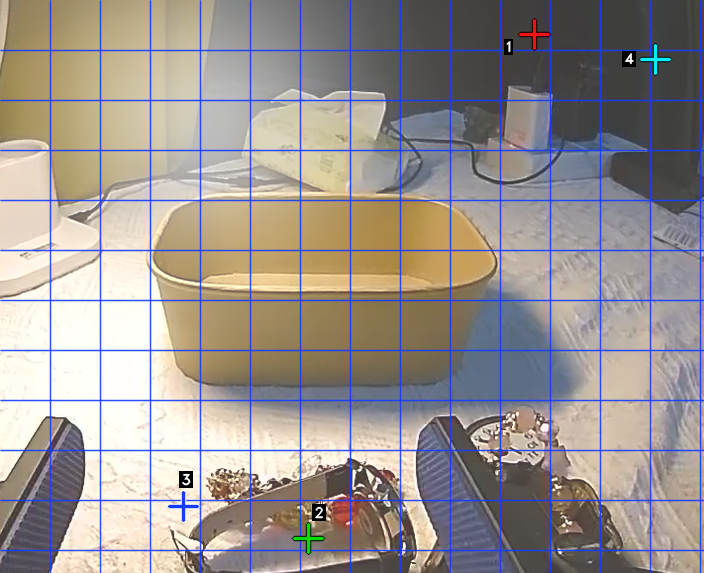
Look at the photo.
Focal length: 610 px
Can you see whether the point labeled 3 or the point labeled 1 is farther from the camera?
the point labeled 1
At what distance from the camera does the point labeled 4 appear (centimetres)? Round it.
97 cm
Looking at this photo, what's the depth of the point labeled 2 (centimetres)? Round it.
20 cm
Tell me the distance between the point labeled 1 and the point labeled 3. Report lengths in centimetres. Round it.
105 cm
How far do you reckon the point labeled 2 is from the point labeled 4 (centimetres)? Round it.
108 cm
